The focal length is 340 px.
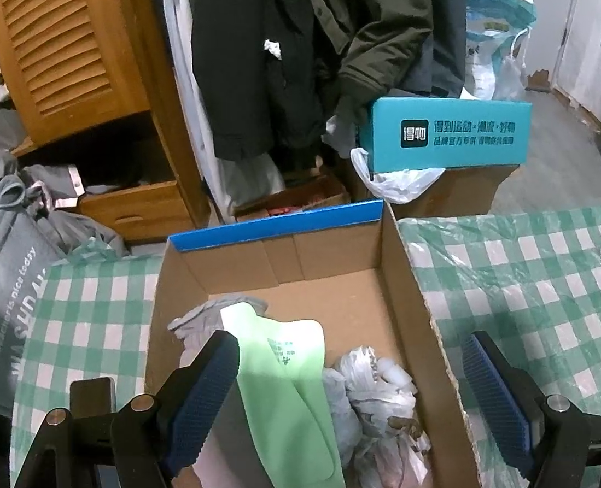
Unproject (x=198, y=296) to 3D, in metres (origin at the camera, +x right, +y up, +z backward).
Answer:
(-0.120, -0.060, -0.376)

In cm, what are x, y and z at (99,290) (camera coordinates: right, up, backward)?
(-29.7, -6.7, -42.4)

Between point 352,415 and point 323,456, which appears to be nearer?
point 323,456

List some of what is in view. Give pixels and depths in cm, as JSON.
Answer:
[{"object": "teal carton", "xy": [453, 134], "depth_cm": 53.8}, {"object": "green cloth", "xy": [291, 399], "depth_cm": 25.2}, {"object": "cardboard box", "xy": [425, 312], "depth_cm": 23.6}, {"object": "grey garment", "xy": [211, 318], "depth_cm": 26.7}]

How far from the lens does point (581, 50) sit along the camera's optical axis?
107.6cm

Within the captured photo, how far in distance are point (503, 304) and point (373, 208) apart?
0.206 metres

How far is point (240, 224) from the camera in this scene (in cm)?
31.9

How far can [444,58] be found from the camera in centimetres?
49.4

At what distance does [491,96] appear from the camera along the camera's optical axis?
1.764ft

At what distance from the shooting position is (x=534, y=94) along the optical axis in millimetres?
1400

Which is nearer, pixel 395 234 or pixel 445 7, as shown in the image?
pixel 395 234

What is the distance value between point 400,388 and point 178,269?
24.8 centimetres

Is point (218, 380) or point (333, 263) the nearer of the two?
point (218, 380)

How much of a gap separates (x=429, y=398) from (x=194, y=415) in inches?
8.99

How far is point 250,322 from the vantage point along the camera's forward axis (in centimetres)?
27.4

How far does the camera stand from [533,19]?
38.7 centimetres

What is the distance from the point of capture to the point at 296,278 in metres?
0.391

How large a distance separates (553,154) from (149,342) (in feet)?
4.914
